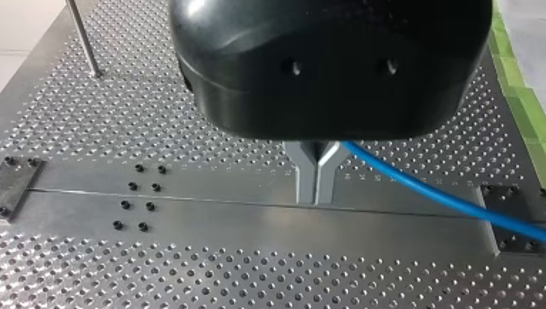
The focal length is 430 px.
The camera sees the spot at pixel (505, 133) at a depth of 63.0 cm.
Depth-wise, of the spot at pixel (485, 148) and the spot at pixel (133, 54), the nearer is the spot at pixel (485, 148).
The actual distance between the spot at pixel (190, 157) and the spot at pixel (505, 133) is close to 45.5 cm.
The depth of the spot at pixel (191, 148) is 60.6 cm.
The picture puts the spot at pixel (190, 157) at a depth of 59.5 cm.
